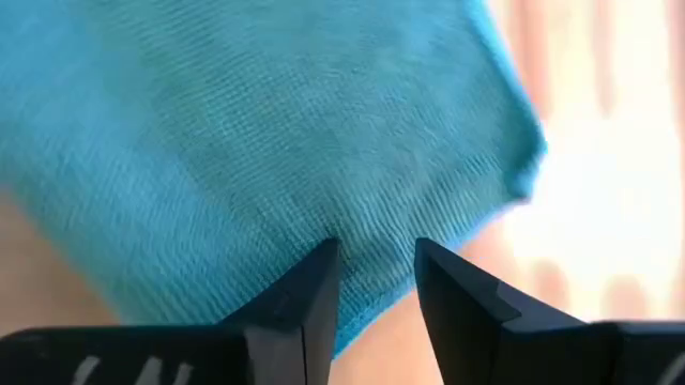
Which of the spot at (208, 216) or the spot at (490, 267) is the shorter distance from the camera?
the spot at (208, 216)
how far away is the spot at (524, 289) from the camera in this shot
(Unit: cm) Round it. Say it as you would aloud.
fourteen centimetres
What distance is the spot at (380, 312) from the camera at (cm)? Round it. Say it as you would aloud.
twelve centimetres
